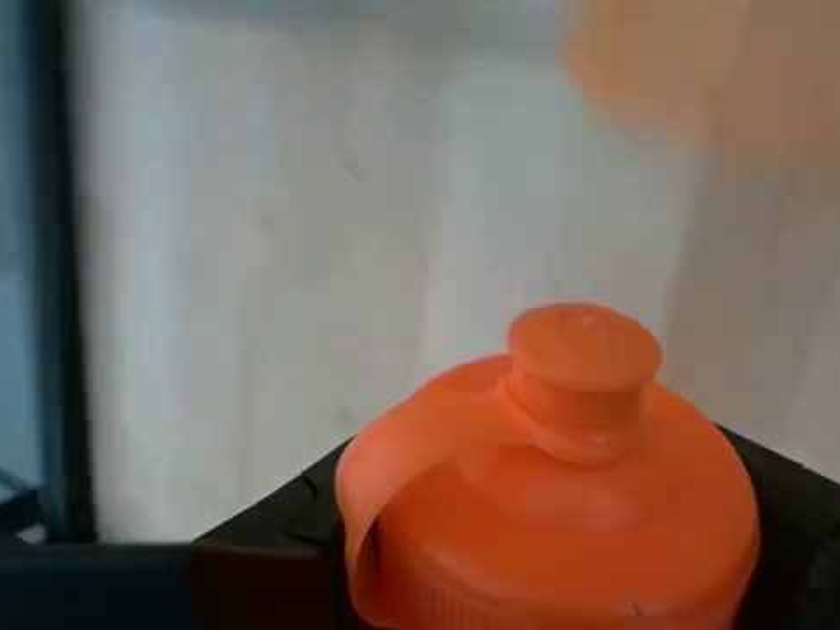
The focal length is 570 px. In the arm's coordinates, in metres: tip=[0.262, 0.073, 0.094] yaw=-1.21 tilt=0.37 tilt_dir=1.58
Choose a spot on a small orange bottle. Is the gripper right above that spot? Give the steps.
Small orange bottle: pixel (543, 487)
Spot straight below the gripper: (527, 419)
Error right in the picture ~ 0.011 m
Error up in the picture ~ 0.007 m (as if seen from straight overhead; perspective puts the point's pixel below the landing spot)
Picture right, in the arm's axes = (cos(yaw), sin(yaw)) = (cos(-1.21), sin(-1.21)) = (0.353, -0.936)
Picture up, in the arm's axes = (-sin(yaw), cos(yaw)) = (0.936, 0.353)
Move = error right * picture right + error up * picture up = 0.011 * (0.353, -0.936) + 0.007 * (0.936, 0.353) = (0.010, -0.008) m
New position = tip + move = (0.262, 0.073) + (0.010, -0.008) = (0.272, 0.065) m
Distance to move = sqrt(0.010**2 + (-0.008)**2) = 0.013 m
Lined up (within 0.02 m)? 0.013 < 0.02, so yes
